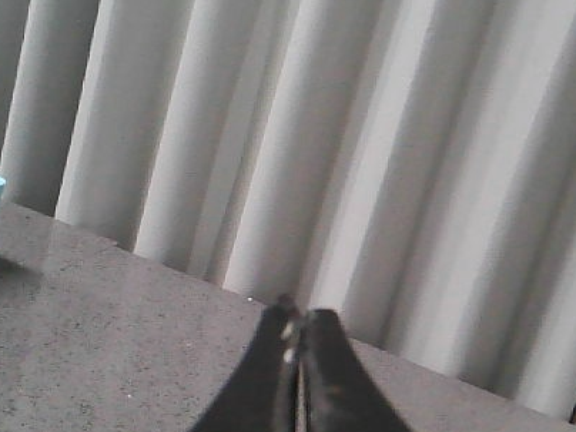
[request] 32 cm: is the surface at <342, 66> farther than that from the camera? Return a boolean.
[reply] true
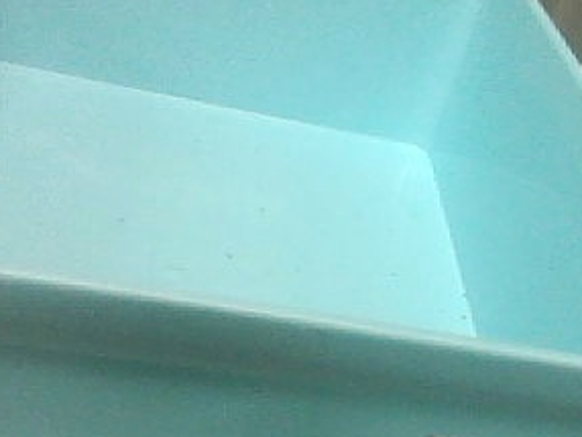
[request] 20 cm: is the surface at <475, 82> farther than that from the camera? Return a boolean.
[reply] true
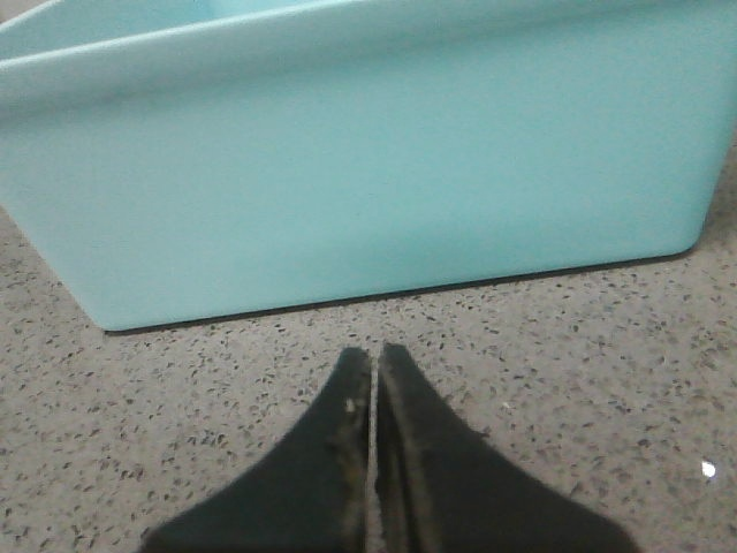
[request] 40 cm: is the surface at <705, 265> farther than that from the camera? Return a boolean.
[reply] false
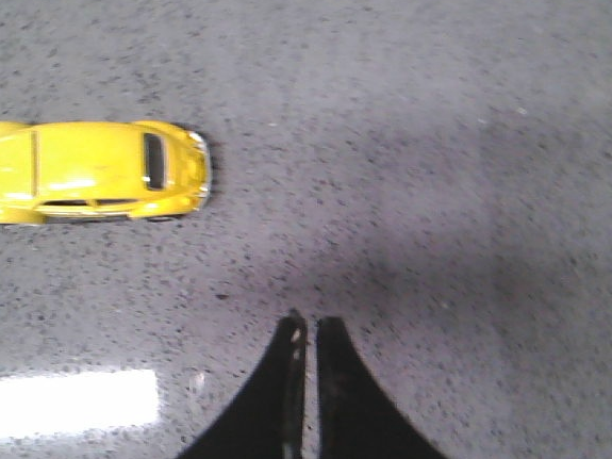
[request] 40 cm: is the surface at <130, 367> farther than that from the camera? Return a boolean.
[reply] false
